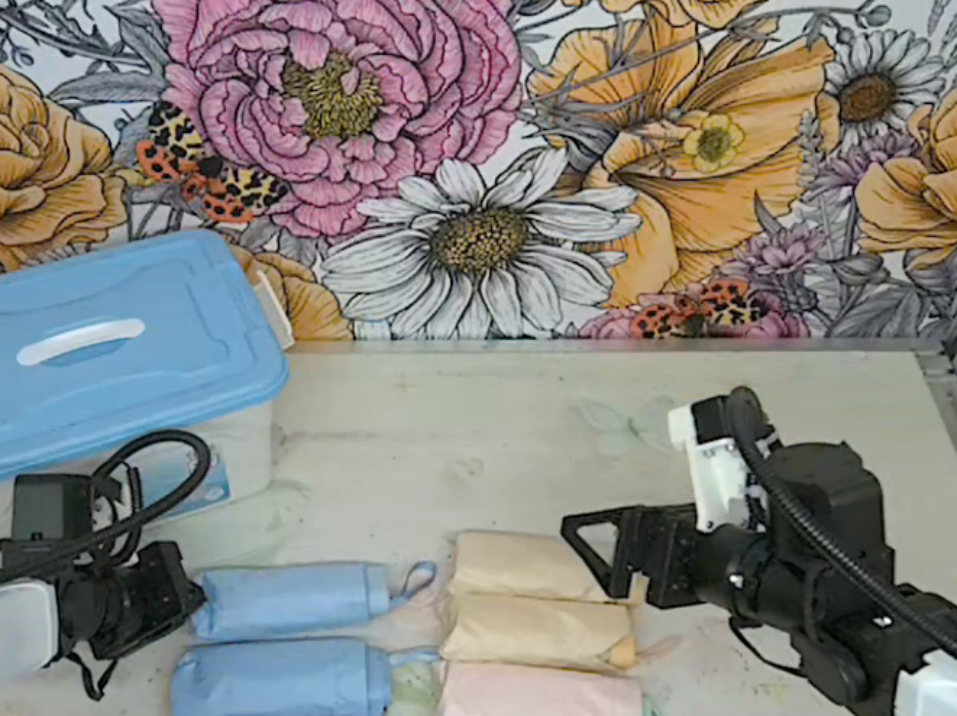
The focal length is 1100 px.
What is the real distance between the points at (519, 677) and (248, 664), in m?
0.236
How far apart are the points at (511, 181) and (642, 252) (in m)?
0.172
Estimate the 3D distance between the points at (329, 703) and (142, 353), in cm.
35.2
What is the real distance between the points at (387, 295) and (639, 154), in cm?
31.1
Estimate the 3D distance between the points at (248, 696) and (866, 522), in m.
0.518
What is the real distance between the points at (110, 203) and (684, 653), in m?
0.723
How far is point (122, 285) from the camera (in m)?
1.053
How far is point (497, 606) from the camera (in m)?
1.005
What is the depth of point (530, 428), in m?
1.186
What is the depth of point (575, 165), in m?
1.105
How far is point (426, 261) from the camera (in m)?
1.196
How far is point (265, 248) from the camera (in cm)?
118.3
